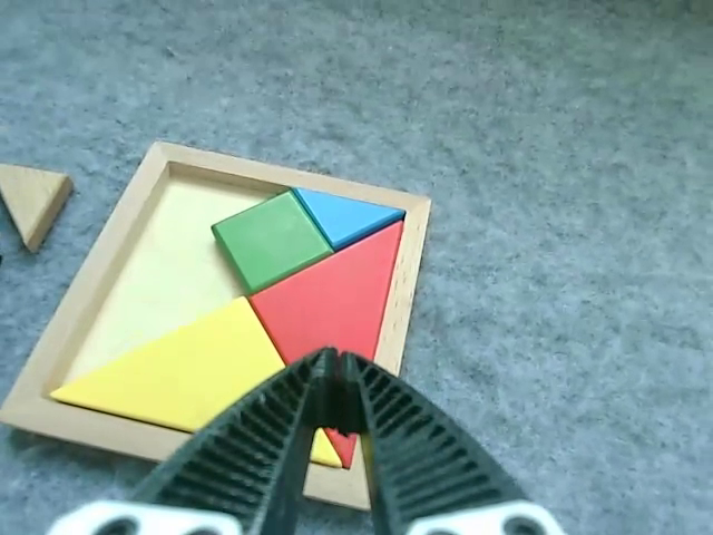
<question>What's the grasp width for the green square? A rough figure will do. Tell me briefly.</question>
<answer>About 4 centimeters, judging by the image.</answer>
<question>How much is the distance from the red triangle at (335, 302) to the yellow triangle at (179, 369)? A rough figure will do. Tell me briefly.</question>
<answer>Just about 6 centimeters.</answer>
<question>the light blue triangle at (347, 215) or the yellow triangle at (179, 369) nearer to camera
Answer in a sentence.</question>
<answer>I'd say the yellow triangle.</answer>
